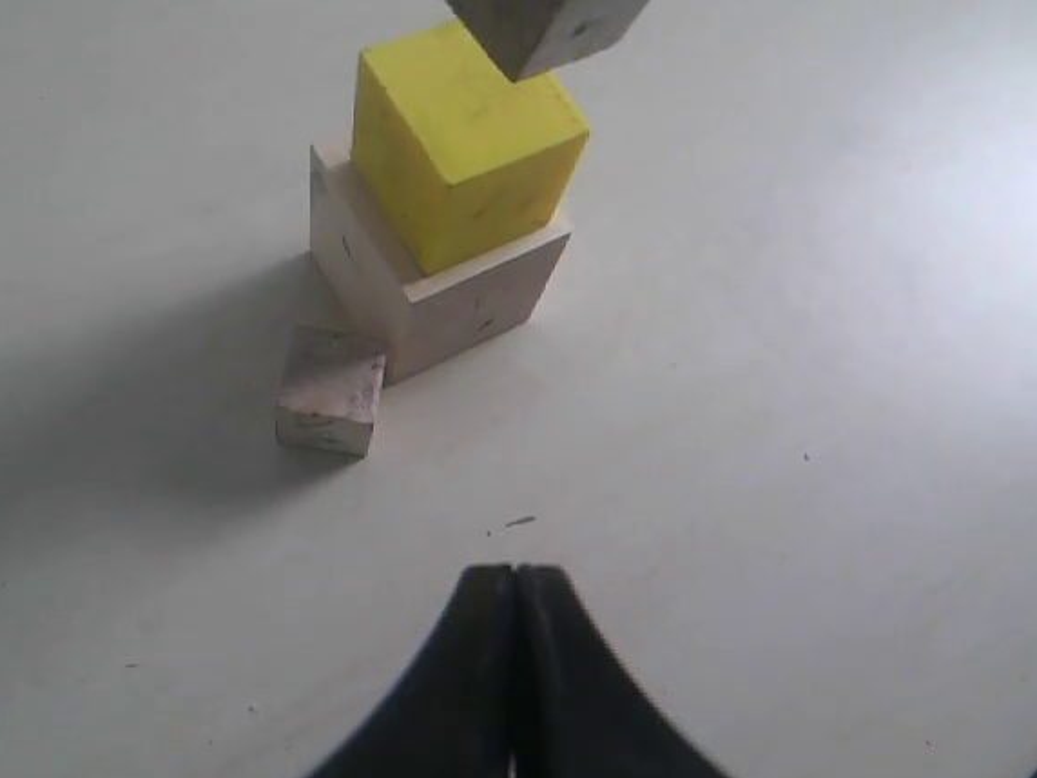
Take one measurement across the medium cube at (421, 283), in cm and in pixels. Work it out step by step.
Physical size ≈ 10.5 cm
Edges: (312, 249), (528, 316)
Size in the image = sqrt((528 - 312)^2 + (316 - 249)^2) = 226 px
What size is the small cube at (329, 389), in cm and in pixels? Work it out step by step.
Physical size ≈ 5.1 cm
Edges: (320, 449), (339, 333)
Size in the image = sqrt((339 - 320)^2 + (449 - 333)^2) = 118 px
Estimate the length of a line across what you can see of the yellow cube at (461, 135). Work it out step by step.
Physical size ≈ 8.4 cm
Edges: (364, 177), (566, 91)
Size in the image = sqrt((566 - 364)^2 + (177 - 91)^2) = 220 px
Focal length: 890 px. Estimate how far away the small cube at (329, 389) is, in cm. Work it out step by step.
Depth = focal length * physical size / size in the image = 890 * 5.1 / 118 = 38.5 cm
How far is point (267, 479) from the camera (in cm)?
37.9
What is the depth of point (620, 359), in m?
0.440
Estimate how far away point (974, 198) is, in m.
0.536
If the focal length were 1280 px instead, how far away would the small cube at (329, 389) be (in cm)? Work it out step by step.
Depth = focal length * physical size / size in the image = 1280 * 5.1 / 118 = 55.3 cm
